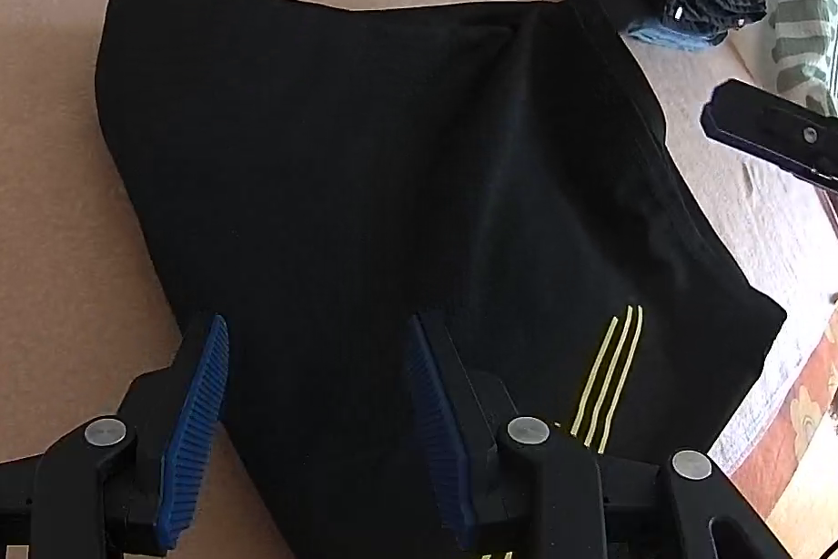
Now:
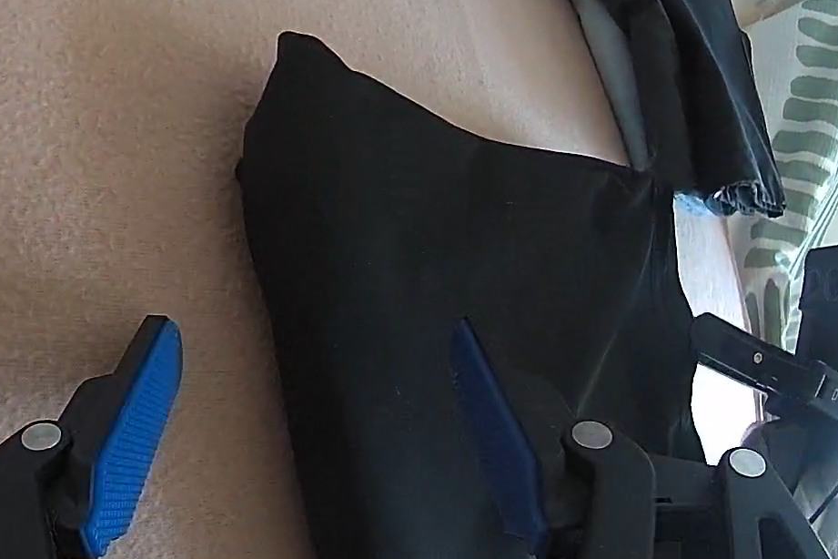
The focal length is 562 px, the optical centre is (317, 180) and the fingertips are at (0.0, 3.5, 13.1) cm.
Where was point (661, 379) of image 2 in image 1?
[611, 188]
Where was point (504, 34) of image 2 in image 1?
out of view
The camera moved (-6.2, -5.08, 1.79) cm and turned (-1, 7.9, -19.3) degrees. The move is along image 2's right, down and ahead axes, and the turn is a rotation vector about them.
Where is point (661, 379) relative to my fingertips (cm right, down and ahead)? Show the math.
In image 1: (611, 188)
Lens distortion: too large to triangulate
Depth ≈ 19.6 cm
Right of the camera ≈ 14.7 cm
Down from the camera ≈ 8.5 cm
From the fingertips = (right, down, depth) - fingertips = (14.7, 8.5, 19.6) - (0.0, 3.5, 13.1) = (14.7, 5.0, 6.5) cm
Between the fingers? no
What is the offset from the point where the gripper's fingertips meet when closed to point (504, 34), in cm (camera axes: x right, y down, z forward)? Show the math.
In image 1: out of view, so can't triangulate
Depth ≈ 30.6 cm
Right of the camera ≈ 10.9 cm
Down from the camera ≈ -8.5 cm
From the fingertips = (right, down, depth) - fingertips = (10.9, -8.5, 30.6) - (0.0, 3.5, 13.1) = (10.9, -12.0, 17.5) cm
Between the fingers? no
